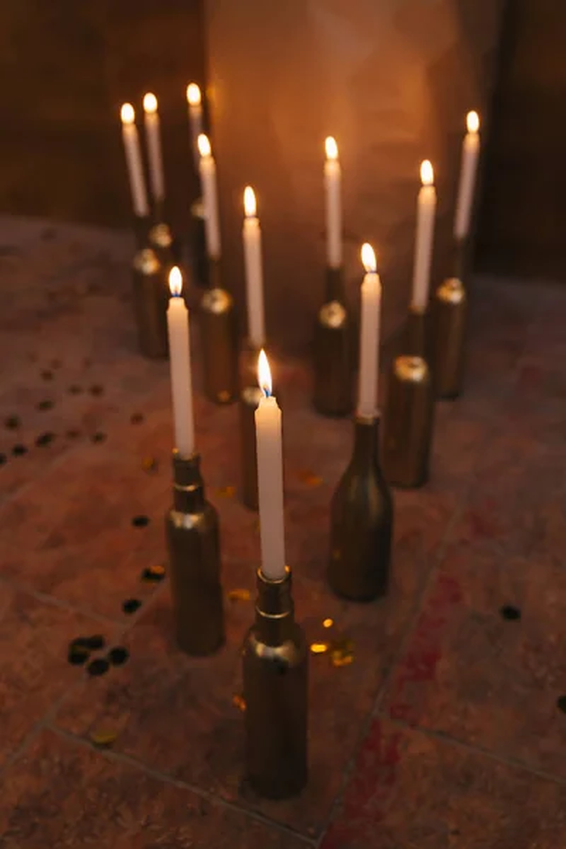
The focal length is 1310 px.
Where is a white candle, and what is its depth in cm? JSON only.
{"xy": [270, 476], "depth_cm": 119.7}
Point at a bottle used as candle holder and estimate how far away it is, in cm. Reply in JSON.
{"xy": [276, 692], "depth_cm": 127.0}
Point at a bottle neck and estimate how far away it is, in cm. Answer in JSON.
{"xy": [187, 484], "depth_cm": 140.7}
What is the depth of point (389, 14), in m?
1.822
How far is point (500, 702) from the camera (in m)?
1.442
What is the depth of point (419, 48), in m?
1.856
